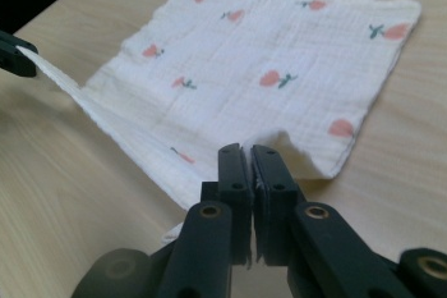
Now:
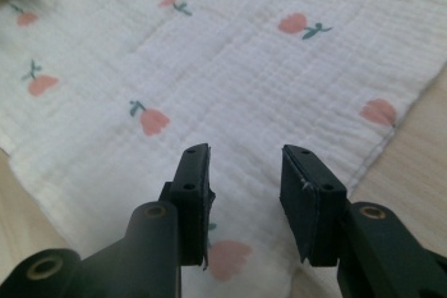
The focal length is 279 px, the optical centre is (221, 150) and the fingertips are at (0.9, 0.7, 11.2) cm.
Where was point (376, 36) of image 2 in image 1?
[330, 74]
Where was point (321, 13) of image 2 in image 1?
[288, 67]
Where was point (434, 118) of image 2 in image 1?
[383, 123]
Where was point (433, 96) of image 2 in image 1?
[379, 107]
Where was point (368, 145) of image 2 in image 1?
[337, 152]
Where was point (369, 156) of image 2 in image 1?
[340, 160]
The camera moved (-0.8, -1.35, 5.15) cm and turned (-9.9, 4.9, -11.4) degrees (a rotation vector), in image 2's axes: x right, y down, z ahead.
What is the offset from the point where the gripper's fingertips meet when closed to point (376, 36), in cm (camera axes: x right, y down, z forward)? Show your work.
In image 1: (330, 74)
Lens distortion: small
Without the rotation = (330, 74) rotated by (9.9, -4.9, 11.4) degrees = (327, 45)
Shift in x = 327 - 376 = -49 px
Pixels from centre = 327 - 221 = 106 px
Depth = (focal length · move right - pixels from centre · move ahead) / shift = (279 · (-0.8) - 106 · 5.15) / (-49) = (-223.2 - 545.9) / (-49) = -769.1 / (-49) = 15.7 cm
Right of the camera = (x - centre x) · depth / focal length = (376 - 221) · 15.7 / 279 = 8.7 cm
Down from the camera = (y - centre y) · depth / focal length = (36 - 150) · 15.7 / 279 = -6.4 cm
Offset = (right, down, depth) - fingertips = (8.7, -6.4, 15.7) - (0.9, 0.7, 11.2) = (7.8, -7.1, 4.5) cm
Between the fingers? no
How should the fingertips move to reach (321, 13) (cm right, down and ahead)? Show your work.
In image 1: (288, 67)
Lens distortion: small
Without the rotation = (288, 67) rotated by (9.9, -4.9, 11.4) degrees = (287, 27)
Shift in x = 287 - 321 = -34 px
Pixels from centre = 287 - 221 = 66 px
Depth = (focal length · move right - pixels from centre · move ahead) / shift = (279 · (-0.8) - 66 · 5.15) / (-34) = (-223.2 - 339.9) / (-34) = -563.1 / (-34) = 16.6 cm
Right of the camera = (x - centre x) · depth / focal length = (321 - 221) · 16.6 / 279 = 5.9 cm
Down from the camera = (y - centre y) · depth / focal length = (13 - 150) · 16.6 / 279 = -8.2 cm
Offset = (right, down, depth) - fingertips = (5.9, -8.2, 16.6) - (0.9, 0.7, 11.2) = (5.0, -8.9, 5.4) cm
Between the fingers? no
